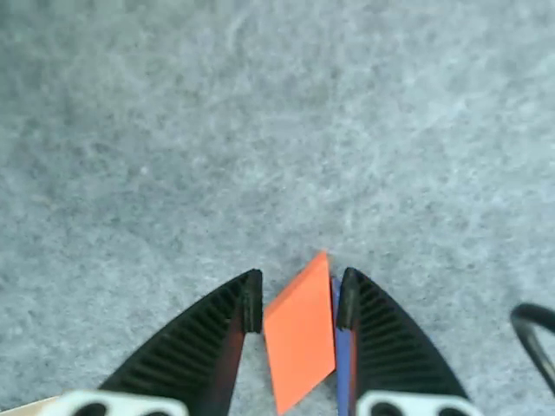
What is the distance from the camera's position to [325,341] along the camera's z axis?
144 millimetres

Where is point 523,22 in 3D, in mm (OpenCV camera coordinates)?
(66, -52, 109)

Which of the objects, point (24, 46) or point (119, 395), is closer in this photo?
point (119, 395)

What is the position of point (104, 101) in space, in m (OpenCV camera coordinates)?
(-0.057, -0.033, 0.123)

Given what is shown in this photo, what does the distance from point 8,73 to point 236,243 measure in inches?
3.52

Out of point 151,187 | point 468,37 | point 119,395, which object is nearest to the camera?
point 119,395

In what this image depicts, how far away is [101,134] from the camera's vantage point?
127 mm

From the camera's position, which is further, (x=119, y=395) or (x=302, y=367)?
(x=302, y=367)

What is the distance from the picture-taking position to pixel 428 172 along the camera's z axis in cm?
12.7

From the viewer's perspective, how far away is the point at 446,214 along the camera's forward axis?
132mm

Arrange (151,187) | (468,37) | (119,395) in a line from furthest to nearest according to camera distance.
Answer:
(151,187) → (468,37) → (119,395)

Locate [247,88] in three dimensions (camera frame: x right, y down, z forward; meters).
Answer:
(-0.012, -0.036, 0.119)

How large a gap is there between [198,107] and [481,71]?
8.5cm

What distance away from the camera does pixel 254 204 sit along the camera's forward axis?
13.3 cm

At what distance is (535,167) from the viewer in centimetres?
12.5

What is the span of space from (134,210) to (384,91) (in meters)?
0.091

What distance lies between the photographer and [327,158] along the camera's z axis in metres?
0.126

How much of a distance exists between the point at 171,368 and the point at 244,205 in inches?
2.44

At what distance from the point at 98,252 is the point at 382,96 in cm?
11.3

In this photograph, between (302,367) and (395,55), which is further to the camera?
(302,367)

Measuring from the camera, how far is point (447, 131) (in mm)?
121

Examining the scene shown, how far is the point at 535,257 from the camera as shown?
0.447 ft

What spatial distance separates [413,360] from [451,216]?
0.062 m
